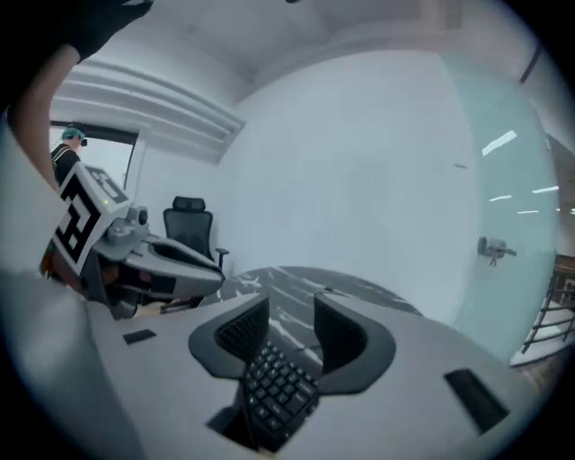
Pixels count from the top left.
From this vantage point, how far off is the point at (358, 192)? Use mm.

723mm

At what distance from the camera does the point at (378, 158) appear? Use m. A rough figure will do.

0.65m

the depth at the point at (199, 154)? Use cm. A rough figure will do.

144cm

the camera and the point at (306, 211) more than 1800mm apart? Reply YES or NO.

NO

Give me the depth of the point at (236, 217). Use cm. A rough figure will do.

136cm

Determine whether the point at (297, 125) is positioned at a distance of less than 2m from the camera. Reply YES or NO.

YES

